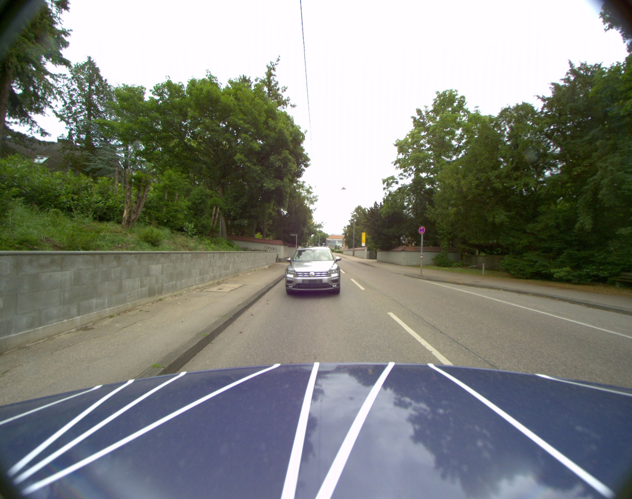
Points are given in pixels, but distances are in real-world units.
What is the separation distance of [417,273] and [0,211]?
17.6 m

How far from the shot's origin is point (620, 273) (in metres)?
9.68

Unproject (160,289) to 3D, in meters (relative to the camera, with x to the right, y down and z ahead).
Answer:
(-3.92, 0.93, 5.56)

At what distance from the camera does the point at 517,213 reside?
1288 centimetres

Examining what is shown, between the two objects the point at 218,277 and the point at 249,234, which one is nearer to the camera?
the point at 218,277

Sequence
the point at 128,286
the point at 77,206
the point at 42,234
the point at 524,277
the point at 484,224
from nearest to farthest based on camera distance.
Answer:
the point at 128,286 → the point at 42,234 → the point at 77,206 → the point at 524,277 → the point at 484,224

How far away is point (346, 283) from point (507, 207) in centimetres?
1150

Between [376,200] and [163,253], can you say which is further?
[376,200]

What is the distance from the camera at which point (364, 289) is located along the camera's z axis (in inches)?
350

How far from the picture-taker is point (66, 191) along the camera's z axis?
676cm

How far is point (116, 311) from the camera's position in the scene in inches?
171

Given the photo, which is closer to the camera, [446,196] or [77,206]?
[77,206]

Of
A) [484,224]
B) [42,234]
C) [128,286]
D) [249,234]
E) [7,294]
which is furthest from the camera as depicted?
[249,234]

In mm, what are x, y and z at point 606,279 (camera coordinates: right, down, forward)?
(12879, 1207, 9896)

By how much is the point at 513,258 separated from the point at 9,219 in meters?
19.4

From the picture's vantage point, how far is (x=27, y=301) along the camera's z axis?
2.99 m

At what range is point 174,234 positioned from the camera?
35.1ft

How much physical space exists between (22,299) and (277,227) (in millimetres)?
22787

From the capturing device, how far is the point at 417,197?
73.5 feet

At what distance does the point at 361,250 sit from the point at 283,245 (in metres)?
24.1

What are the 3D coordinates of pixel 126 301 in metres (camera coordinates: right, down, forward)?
(-3.91, 1.01, 4.55)

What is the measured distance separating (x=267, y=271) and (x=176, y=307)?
373 inches

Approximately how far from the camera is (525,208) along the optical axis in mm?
12371
